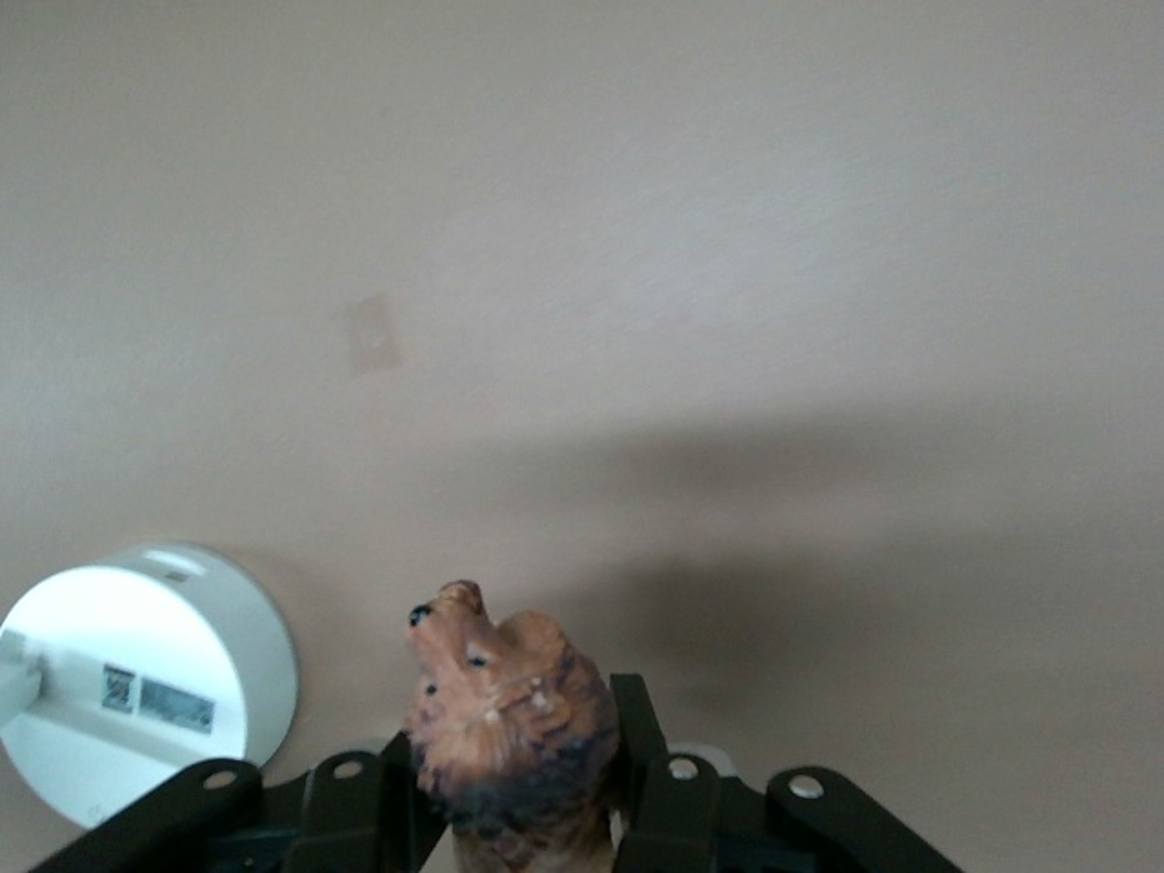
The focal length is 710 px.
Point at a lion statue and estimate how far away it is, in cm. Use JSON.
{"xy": [506, 699], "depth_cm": 10.0}
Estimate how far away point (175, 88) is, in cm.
28.1
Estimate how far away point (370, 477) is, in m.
0.290
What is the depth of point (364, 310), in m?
0.281
